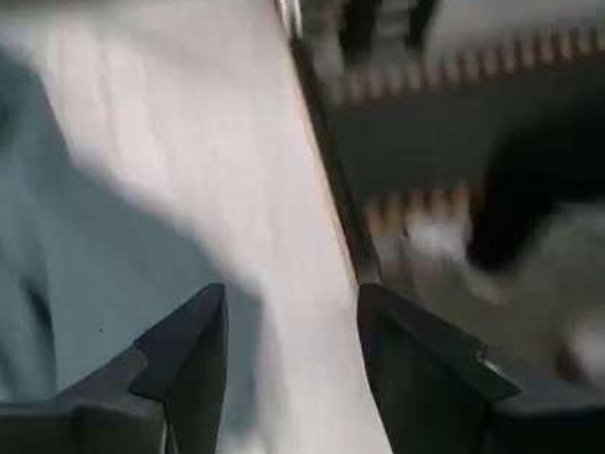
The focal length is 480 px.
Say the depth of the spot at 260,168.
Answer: 42 cm
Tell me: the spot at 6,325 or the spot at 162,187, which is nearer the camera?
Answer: the spot at 6,325
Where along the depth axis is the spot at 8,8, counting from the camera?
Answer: 51 cm
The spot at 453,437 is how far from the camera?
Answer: 7 cm
